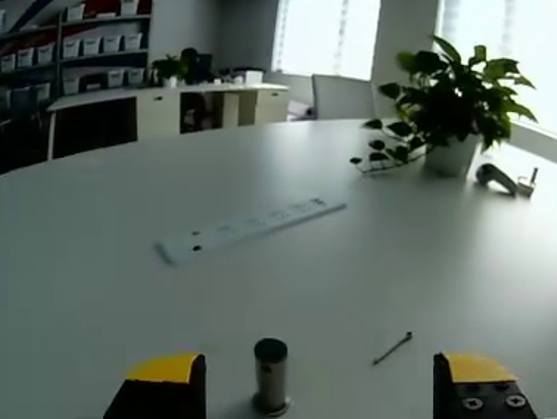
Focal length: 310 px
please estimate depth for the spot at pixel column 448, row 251 Roughly 38.4 cm.
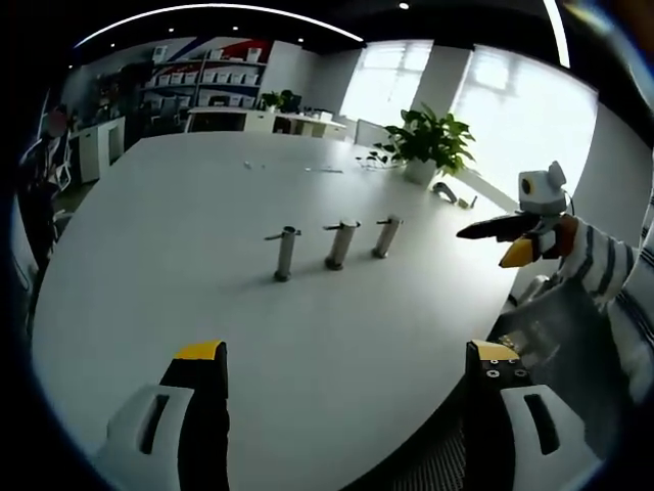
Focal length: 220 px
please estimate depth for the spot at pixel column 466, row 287 Roughly 33.3 cm.
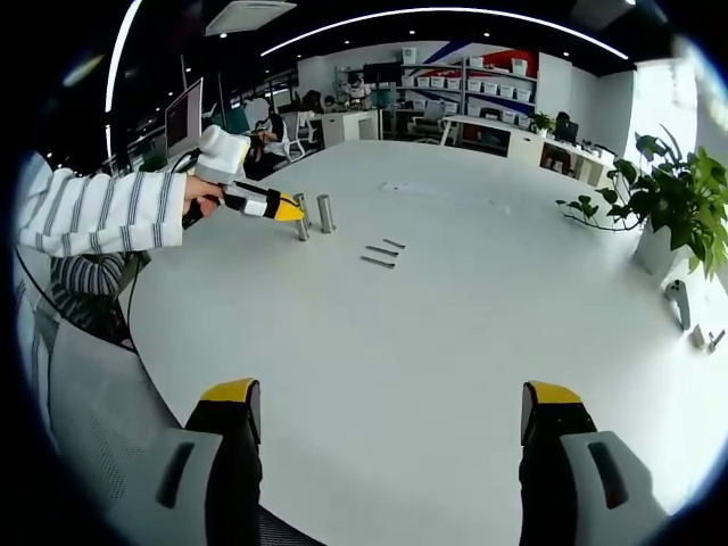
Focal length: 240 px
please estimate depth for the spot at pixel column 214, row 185 Roughly 25.1 cm.
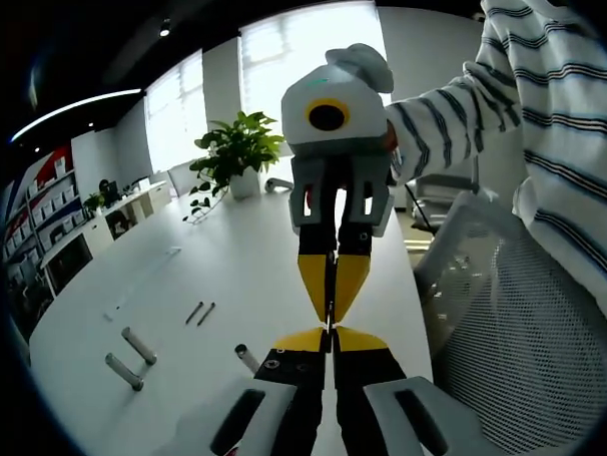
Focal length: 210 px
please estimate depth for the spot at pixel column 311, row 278 Roughly 14.0 cm.
